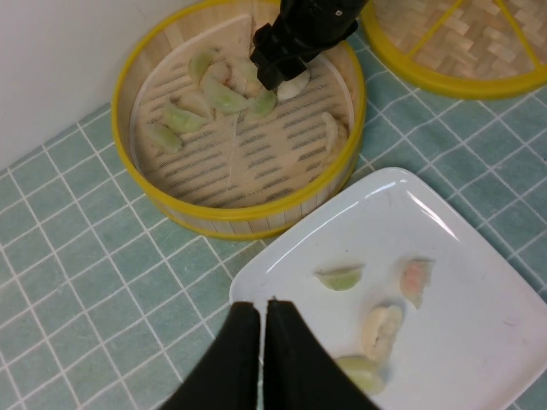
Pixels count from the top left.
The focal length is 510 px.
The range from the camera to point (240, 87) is 56.3 cm.
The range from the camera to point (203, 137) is 54.8 cm.
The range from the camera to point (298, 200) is 48.1 cm.
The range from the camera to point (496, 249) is 51.0 cm.
